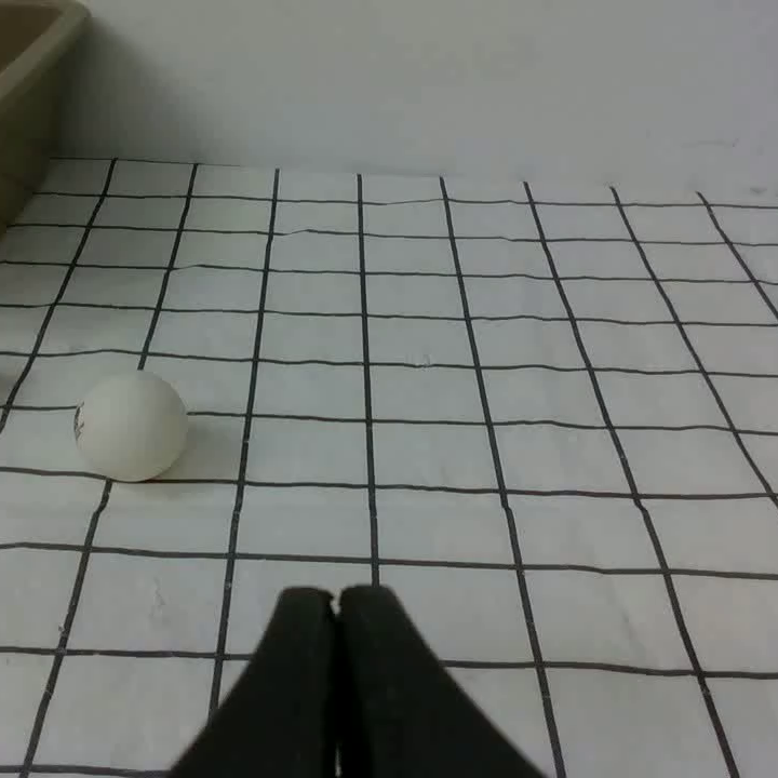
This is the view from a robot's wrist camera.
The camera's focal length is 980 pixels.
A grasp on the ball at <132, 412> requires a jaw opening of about 4 cm.
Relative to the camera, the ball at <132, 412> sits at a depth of 34 cm.
